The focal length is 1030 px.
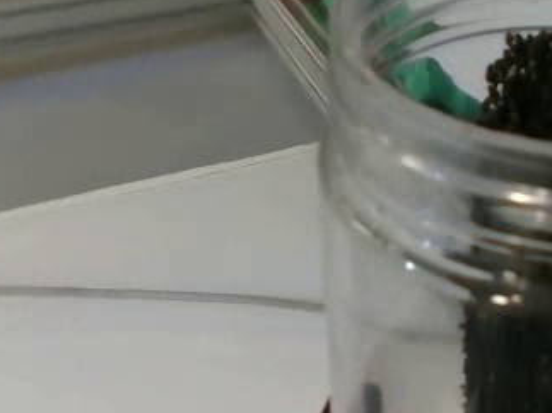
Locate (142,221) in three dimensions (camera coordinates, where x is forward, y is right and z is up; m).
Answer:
(0.904, -0.116, -0.013)

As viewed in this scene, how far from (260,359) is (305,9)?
1.459 ft

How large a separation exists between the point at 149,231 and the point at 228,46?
33.5 cm

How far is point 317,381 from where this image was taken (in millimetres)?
741

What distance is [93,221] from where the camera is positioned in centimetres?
90.7

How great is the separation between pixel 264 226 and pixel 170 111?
0.223 metres

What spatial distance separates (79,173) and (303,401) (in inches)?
14.26

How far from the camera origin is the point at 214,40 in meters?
1.171

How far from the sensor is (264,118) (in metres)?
1.038

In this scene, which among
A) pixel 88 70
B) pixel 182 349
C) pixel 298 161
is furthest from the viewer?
pixel 88 70

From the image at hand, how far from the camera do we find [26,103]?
3.531 ft

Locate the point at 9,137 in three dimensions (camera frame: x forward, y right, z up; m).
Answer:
(1.025, -0.260, 0.067)

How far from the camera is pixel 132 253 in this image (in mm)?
868

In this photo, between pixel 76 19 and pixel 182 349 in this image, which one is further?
pixel 76 19

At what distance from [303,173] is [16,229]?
0.852 feet

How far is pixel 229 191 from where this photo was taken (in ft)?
3.066

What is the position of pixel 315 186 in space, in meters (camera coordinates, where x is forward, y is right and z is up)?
(0.934, 0.036, 0.018)

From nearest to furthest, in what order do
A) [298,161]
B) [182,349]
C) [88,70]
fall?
[182,349]
[298,161]
[88,70]

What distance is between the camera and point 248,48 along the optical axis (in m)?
1.152

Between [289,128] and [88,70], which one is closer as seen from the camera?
[289,128]

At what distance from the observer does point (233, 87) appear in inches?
42.81

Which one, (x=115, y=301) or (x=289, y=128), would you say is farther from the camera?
(x=289, y=128)

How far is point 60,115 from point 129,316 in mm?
325
